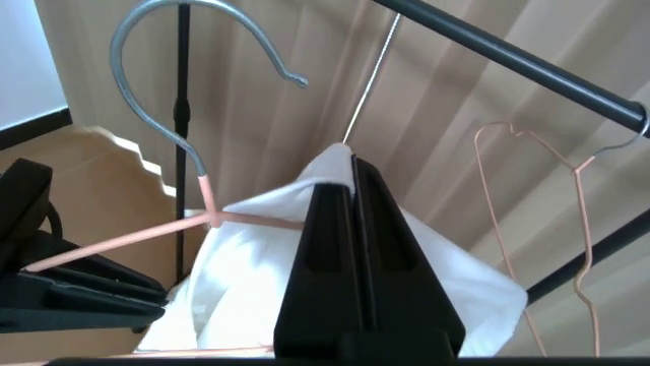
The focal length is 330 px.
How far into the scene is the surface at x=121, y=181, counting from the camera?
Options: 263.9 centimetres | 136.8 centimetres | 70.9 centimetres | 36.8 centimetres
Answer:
136.8 centimetres
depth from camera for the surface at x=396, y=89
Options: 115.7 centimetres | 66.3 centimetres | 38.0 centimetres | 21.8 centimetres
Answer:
66.3 centimetres
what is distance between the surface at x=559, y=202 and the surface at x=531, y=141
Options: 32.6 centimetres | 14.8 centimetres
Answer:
14.8 centimetres
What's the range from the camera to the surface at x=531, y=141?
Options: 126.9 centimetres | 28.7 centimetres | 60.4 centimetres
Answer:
60.4 centimetres
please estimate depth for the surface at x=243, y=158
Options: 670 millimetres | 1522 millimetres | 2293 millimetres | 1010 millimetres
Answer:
1010 millimetres
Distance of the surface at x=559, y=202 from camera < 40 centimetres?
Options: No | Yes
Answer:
No
